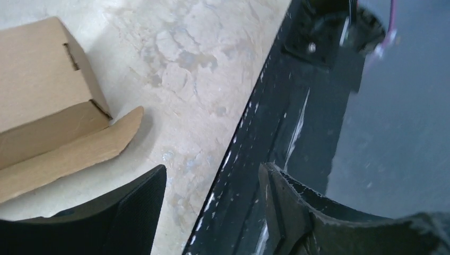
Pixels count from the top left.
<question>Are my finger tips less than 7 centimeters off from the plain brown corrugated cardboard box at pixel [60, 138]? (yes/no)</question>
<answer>No</answer>
